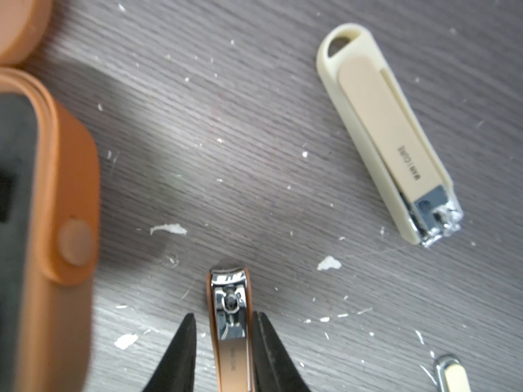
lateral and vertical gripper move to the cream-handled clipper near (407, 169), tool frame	Right: 6.3 centimeters, up: 6.0 centimeters.
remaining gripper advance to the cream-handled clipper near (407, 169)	1.4 centimeters.
